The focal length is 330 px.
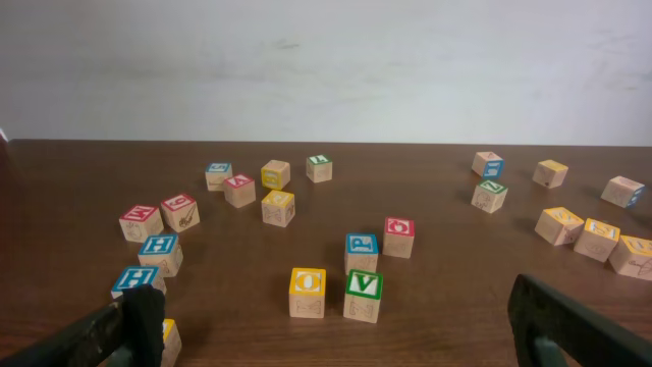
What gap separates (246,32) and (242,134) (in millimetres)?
177

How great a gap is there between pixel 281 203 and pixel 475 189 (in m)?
0.260

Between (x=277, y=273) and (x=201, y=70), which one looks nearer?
(x=277, y=273)

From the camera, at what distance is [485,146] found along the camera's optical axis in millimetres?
636

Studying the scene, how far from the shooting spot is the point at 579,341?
6.6 centimetres

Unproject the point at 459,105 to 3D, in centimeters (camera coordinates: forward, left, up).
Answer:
(60.2, -24.4, 14.3)

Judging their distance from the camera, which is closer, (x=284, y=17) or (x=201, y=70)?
(x=284, y=17)

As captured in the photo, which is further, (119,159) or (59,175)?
(119,159)

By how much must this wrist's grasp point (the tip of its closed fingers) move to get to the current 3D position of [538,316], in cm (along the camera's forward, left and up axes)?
(-1.7, -5.2, 0.2)

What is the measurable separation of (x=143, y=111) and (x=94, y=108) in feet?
0.281

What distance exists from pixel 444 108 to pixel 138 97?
1.793 ft

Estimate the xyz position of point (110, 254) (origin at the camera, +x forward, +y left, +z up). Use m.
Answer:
(0.353, 0.232, -0.075)

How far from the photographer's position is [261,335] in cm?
27.3

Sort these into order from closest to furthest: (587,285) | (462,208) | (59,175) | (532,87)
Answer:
(587,285) < (462,208) < (59,175) < (532,87)

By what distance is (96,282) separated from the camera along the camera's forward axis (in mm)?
317

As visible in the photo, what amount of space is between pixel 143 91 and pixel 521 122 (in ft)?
2.266

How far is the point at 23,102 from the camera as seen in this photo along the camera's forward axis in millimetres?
578

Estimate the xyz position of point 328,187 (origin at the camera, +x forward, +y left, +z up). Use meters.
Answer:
(0.486, -0.003, -0.004)

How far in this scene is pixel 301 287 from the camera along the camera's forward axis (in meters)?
0.279

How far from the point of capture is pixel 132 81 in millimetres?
561

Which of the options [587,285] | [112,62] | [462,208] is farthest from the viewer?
[112,62]

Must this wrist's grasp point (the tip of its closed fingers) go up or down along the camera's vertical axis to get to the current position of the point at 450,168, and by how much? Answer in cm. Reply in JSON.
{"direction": "up", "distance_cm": 5.9}

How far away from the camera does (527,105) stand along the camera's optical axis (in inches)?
23.83

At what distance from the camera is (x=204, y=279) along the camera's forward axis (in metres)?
0.323

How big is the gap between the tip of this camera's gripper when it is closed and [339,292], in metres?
0.231

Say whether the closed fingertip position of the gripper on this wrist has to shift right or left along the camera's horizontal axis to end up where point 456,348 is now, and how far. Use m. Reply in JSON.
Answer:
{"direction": "right", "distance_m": 0.107}

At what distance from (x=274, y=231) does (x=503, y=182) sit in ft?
1.191
